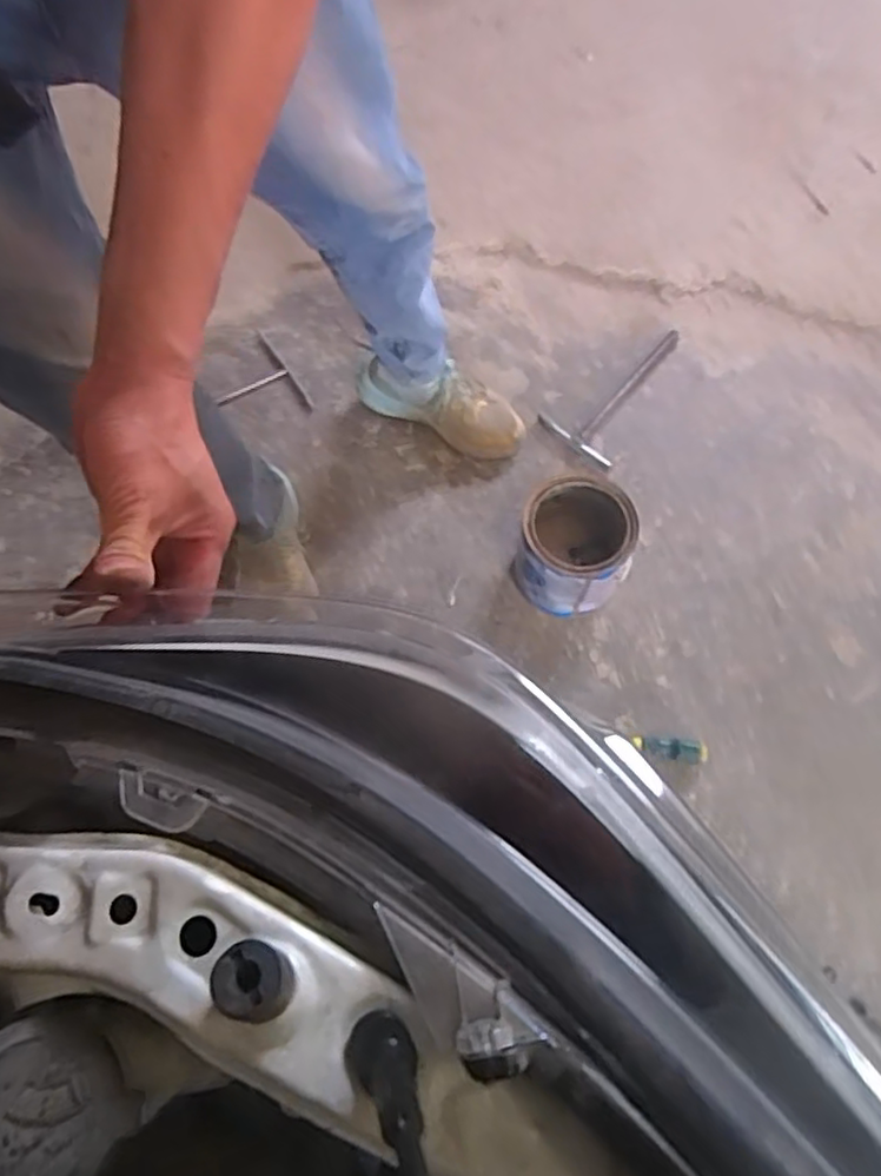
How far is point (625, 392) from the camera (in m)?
1.284
